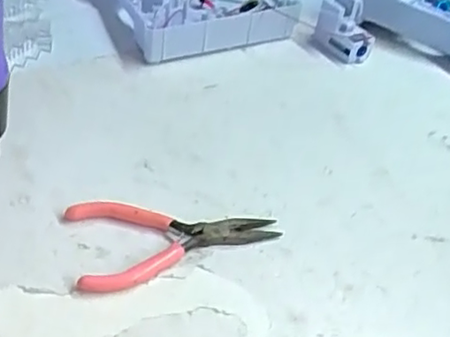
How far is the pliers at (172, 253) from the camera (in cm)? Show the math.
Opposite edges: (63, 219), (276, 220)
True size across the line of sight: about 12.2 cm
Apparent size = sqrt((276 - 63)^2 + (220 - 219)^2) = 213 px
Focal length: about 630 px
Depth = focal length * true size / apparent size = 630 * 12.2 / 213 = 36.1 cm
